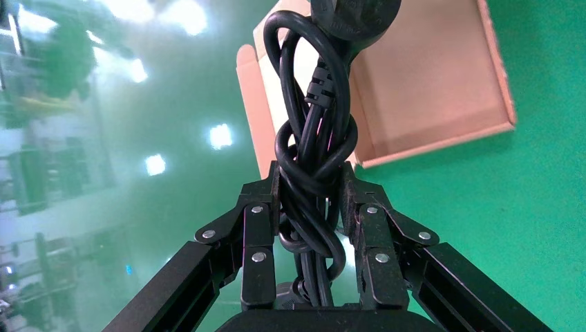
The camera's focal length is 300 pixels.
Question: how far between the surface at (385, 254) and the surface at (535, 151)
(1) 34.6 centimeters
(2) 83.9 centimeters
(3) 130.7 centimeters
(4) 53.9 centimeters
Answer: 1

Question: The surface at (408, 52) — depth?
(1) 39.9 centimeters
(2) 76.2 centimeters
Answer: 1

Question: Can you tell me which is farther away, the surface at (268, 106) or the surface at (473, 155)?
(1) the surface at (268, 106)
(2) the surface at (473, 155)
Answer: 1

